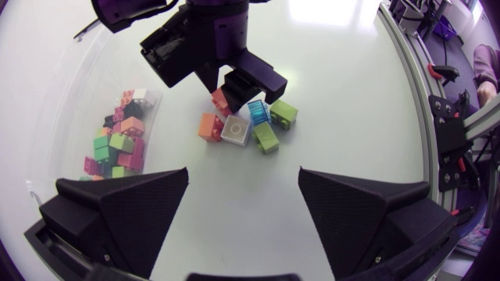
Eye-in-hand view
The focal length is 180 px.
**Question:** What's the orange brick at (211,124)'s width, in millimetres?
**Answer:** I'd estimate 30 millimetres.

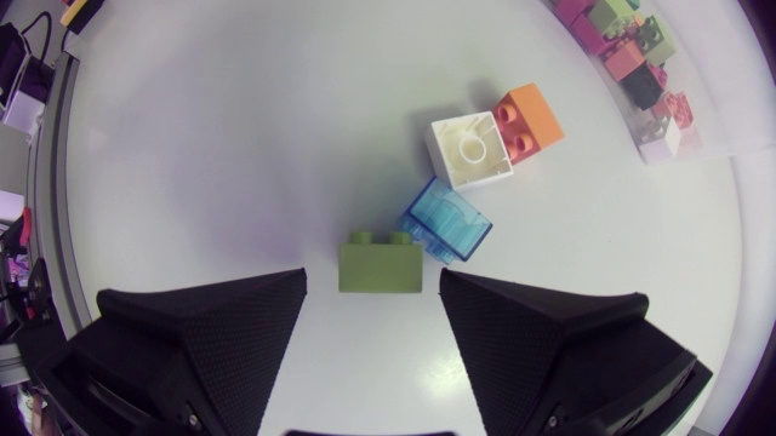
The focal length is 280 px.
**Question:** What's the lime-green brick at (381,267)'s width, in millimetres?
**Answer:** I'd estimate 19 millimetres.

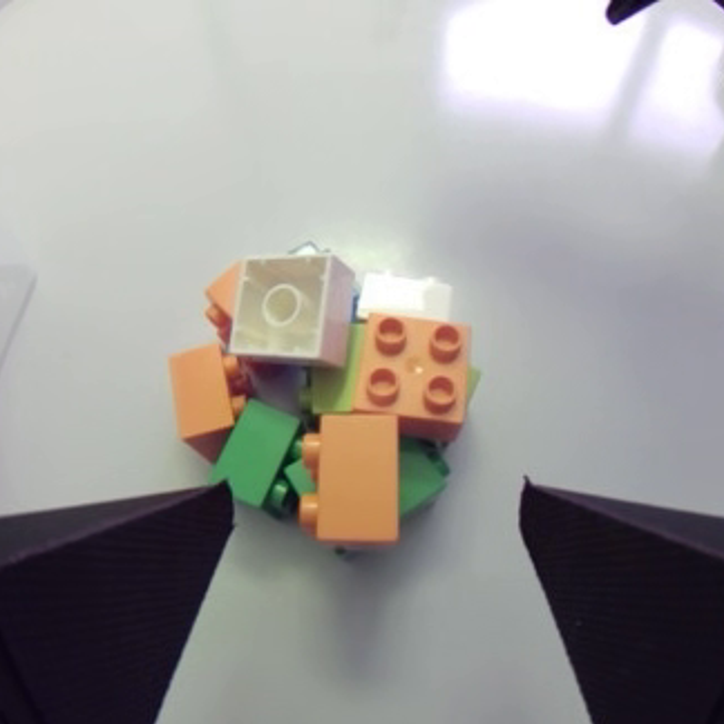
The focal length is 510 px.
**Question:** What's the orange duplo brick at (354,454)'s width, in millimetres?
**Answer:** I'd estimate 20 millimetres.

